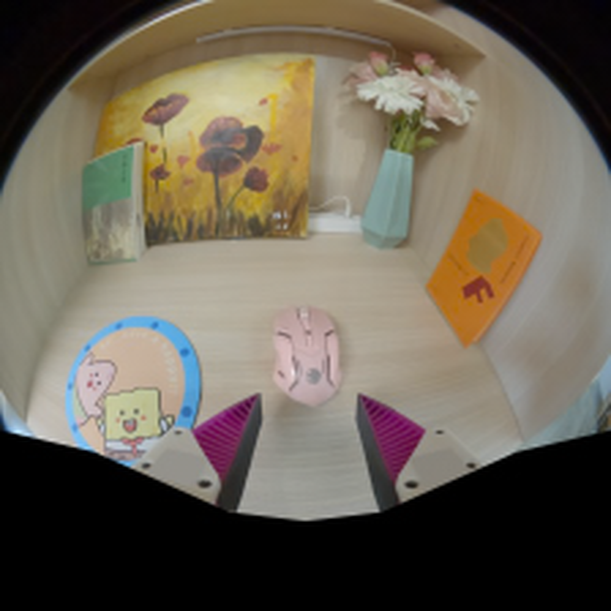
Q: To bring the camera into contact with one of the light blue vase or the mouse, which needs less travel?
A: the mouse
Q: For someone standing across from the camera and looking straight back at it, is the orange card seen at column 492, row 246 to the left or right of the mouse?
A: left
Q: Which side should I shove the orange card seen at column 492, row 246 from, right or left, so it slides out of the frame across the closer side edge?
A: left
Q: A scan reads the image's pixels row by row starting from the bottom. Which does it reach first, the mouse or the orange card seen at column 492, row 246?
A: the mouse
